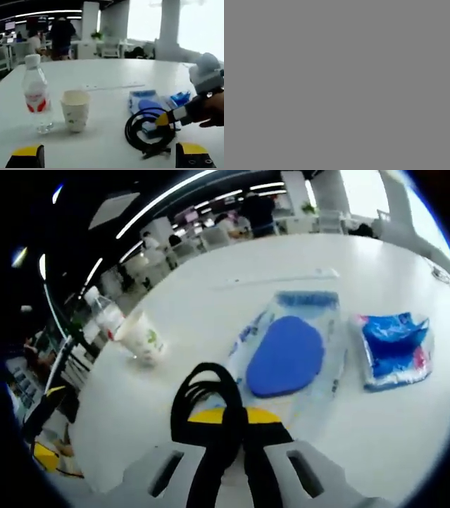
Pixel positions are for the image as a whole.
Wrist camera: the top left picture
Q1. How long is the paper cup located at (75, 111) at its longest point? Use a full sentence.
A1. Measured end to end, the paper cup located at (75, 111) is approximately 100 millimeters.

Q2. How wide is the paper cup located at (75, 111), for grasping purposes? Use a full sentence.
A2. The width of the paper cup located at (75, 111) is 57 millimeters.

